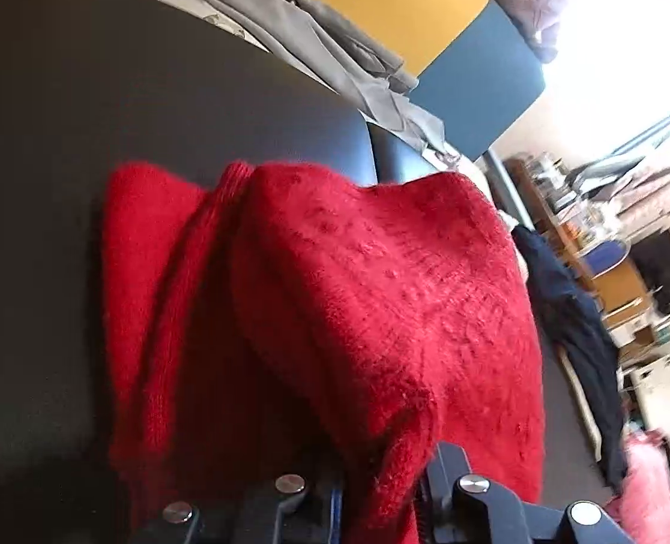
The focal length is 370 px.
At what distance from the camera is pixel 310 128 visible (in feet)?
1.245

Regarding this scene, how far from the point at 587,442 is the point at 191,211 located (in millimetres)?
649

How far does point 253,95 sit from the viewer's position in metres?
0.346

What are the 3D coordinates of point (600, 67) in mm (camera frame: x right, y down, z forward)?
(1074, -924, 1083)

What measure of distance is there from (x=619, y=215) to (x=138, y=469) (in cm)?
215.2

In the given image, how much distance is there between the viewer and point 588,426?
1.565ft

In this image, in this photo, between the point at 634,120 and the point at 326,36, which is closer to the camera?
the point at 326,36

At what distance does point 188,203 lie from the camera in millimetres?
197

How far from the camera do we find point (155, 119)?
24.6 cm

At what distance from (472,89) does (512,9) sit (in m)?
0.322

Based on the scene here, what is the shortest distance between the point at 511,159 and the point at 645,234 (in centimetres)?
121.3

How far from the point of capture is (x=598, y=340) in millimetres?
581

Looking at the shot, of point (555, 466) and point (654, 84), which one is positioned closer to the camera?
point (555, 466)

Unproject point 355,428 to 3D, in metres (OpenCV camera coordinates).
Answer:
(0.005, 0.045, 0.100)

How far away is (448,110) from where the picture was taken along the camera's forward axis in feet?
3.403

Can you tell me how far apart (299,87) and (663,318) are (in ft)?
9.204

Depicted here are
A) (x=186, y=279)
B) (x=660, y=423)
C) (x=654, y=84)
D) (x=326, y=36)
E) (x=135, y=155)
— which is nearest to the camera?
(x=186, y=279)

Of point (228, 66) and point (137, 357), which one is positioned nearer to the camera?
point (137, 357)

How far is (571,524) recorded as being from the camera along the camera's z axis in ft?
0.179

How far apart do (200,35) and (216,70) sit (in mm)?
82

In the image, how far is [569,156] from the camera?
149.6cm

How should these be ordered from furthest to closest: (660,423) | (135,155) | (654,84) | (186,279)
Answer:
(660,423), (654,84), (135,155), (186,279)

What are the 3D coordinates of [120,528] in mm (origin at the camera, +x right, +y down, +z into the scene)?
(-97, 104, 108)
